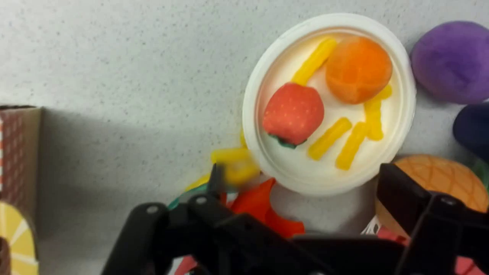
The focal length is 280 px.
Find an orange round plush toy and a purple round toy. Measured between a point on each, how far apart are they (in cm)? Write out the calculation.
Orange round plush toy: at (358, 70), depth ~ 22.8 cm
Purple round toy: at (451, 63), depth ~ 23.2 cm
Offset across the image ~ 7.9 cm
Depth offset = 23.2 - 22.8 = 0.4 cm
Straight-line distance = sqrt(offset across the image**2 + depth offset**2) = sqrt(7.9**2 + 0.4**2) = 7.9 cm
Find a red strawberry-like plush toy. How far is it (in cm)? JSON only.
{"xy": [294, 110], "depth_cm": 22.9}
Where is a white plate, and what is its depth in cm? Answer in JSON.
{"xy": [250, 107], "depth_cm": 25.5}
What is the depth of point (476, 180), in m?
0.27
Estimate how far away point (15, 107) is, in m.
0.24
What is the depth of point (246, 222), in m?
0.10
